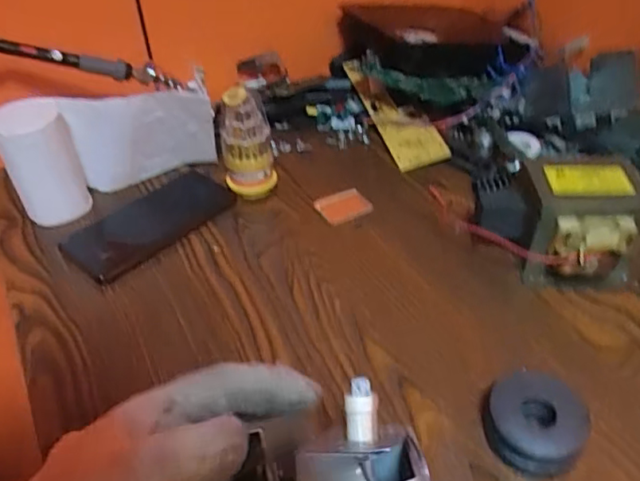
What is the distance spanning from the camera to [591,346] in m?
0.427

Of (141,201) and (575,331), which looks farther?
(141,201)

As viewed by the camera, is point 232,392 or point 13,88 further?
point 13,88

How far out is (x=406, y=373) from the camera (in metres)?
0.415

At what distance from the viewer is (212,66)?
0.701 m

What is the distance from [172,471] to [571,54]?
0.619 metres

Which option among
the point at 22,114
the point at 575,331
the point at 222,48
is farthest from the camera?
the point at 222,48

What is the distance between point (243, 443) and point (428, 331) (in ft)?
0.806

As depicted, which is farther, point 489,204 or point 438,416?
point 489,204

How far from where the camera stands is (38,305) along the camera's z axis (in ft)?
1.592

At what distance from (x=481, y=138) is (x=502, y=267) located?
17.0cm

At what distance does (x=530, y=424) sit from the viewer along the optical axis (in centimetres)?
35.3

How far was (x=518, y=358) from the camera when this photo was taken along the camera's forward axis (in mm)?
419

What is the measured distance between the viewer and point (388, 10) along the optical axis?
65.9cm

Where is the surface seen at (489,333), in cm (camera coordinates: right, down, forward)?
(13.3, 7.2, 43.9)

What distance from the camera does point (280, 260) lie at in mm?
505

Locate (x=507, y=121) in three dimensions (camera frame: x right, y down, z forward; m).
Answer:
(0.199, -0.126, 0.597)

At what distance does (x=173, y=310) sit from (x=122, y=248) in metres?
0.088

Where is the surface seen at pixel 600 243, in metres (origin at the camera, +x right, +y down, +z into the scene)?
(0.216, 0.002, 0.432)

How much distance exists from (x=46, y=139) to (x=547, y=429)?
18.68 inches

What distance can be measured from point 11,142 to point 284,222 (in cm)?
26.0

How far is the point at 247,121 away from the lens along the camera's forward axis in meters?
0.528

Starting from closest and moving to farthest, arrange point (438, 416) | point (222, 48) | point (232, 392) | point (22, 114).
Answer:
1. point (232, 392)
2. point (438, 416)
3. point (22, 114)
4. point (222, 48)
